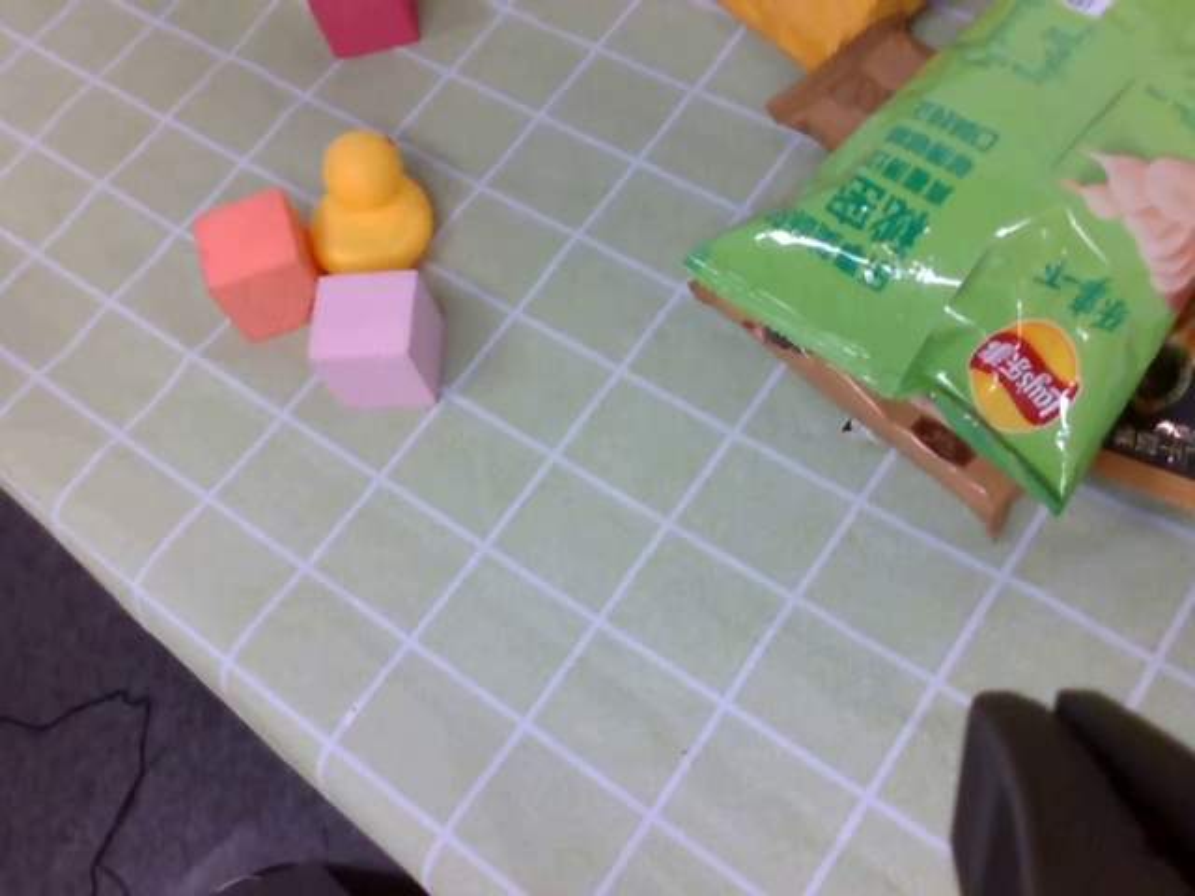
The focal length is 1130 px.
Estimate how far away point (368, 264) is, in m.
0.419
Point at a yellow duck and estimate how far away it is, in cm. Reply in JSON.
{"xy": [370, 223], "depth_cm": 41.4}
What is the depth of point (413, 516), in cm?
39.4
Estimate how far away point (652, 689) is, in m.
0.355
